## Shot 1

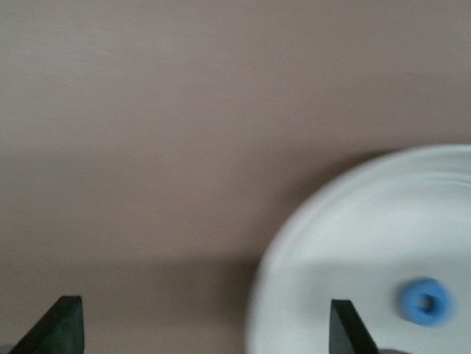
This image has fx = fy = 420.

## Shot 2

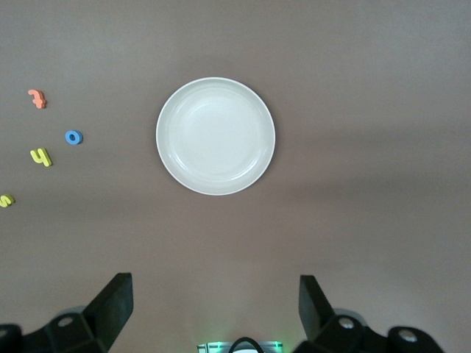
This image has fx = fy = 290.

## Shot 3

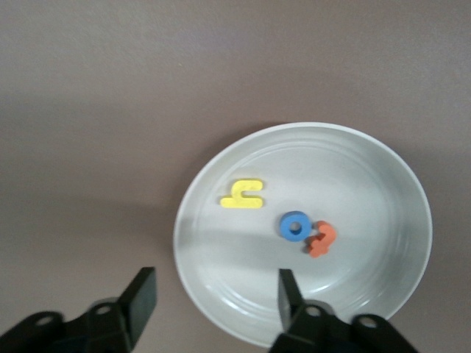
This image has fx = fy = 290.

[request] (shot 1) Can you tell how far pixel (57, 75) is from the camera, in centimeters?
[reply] 23.4 centimeters.
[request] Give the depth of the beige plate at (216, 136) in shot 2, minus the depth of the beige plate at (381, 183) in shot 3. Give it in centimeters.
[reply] 27.2 centimeters.
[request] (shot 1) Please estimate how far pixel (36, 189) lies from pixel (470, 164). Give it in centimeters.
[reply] 23.7 centimeters.
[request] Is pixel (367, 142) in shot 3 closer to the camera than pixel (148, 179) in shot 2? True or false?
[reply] True.
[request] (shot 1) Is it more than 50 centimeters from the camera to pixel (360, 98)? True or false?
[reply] False.
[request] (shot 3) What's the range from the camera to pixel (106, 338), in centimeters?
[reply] 9.2 centimeters.
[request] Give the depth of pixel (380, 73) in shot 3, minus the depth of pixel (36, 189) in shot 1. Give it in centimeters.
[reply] -4.0 centimeters.
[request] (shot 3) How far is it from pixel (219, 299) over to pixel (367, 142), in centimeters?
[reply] 18.0 centimeters.
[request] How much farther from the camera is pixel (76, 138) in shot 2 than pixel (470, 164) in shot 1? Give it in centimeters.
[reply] 29.0 centimeters.
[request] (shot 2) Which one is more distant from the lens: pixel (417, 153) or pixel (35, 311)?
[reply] Pixel (35, 311).
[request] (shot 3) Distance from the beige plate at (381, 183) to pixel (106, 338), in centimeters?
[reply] 20.5 centimeters.
